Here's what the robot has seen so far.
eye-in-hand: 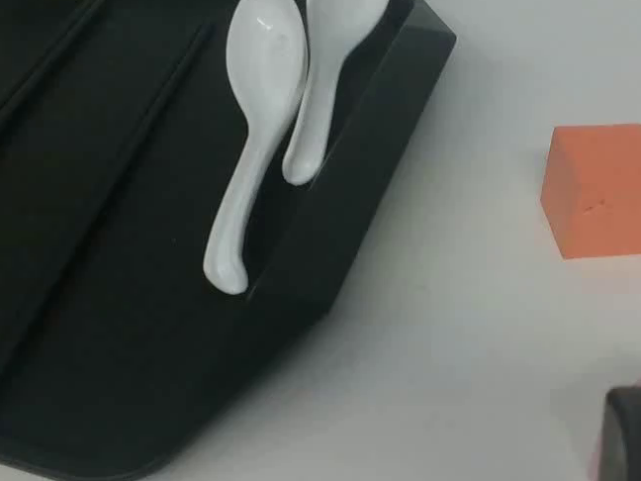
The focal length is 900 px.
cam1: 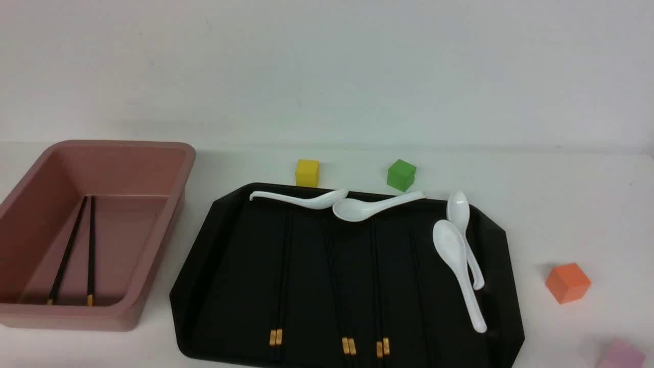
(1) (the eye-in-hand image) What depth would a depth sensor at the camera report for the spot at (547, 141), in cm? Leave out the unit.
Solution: 39.6
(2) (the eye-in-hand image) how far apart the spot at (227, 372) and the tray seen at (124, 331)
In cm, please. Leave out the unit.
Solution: 5.6
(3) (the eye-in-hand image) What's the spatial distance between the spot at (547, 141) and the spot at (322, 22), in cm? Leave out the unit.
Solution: 12.1
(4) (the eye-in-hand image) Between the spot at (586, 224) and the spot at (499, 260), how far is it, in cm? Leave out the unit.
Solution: 3.6
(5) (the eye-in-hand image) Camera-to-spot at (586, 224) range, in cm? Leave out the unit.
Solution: 32.8
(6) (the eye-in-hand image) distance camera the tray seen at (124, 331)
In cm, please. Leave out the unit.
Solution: 32.5
